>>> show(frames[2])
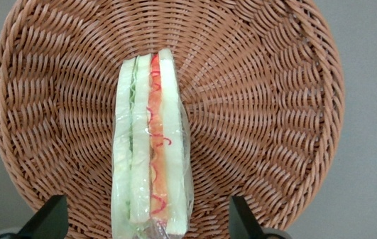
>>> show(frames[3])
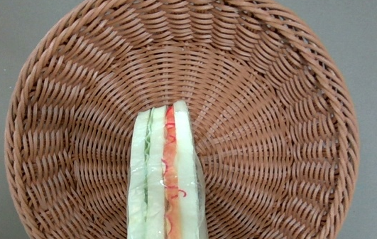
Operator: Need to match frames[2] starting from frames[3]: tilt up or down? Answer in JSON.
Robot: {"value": "down"}
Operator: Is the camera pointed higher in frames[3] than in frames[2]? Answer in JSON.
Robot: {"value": "yes"}
